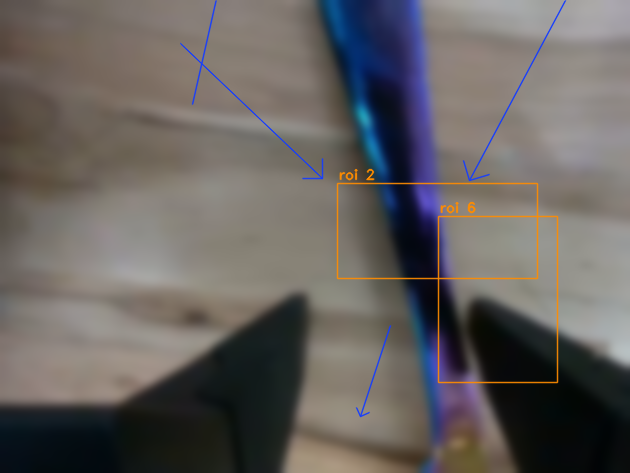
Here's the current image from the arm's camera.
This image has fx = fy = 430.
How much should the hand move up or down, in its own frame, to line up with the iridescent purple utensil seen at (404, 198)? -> Up by 3.1 cm.
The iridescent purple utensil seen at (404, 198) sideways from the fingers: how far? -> Right by 0.2 cm.
